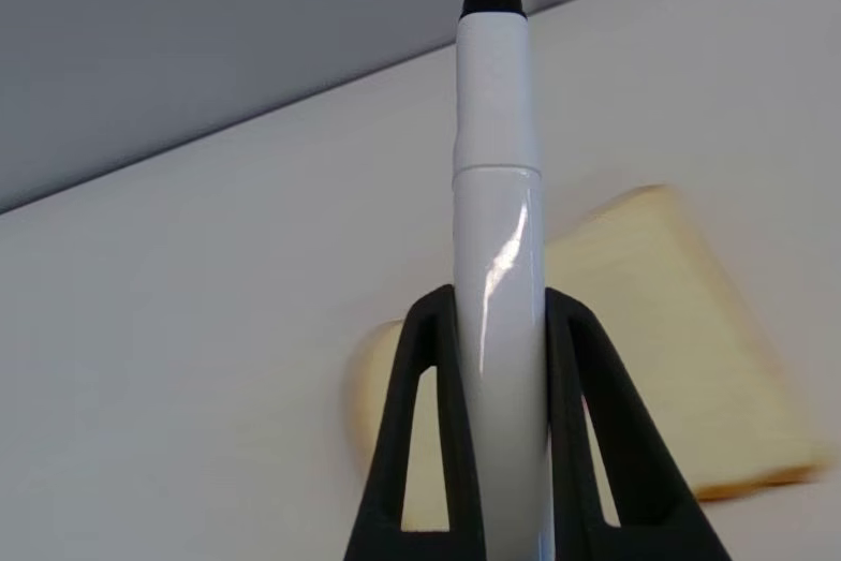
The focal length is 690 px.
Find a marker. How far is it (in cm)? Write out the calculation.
Location: (497, 172)
Endpoints: (458, 320), (544, 317)
Apparent span = sqrt((544 - 458)^2 + (320 - 317)^2) = 86 px
Actual span: about 1.4 cm
Distance = focal length * actual span / apparent span = 690 * 1.4 / 86 = 11.2 cm
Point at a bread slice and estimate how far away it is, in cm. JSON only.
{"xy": [635, 266], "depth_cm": 23.9}
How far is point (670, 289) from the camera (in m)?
0.234
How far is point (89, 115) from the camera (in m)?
0.302
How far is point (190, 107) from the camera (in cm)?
31.5
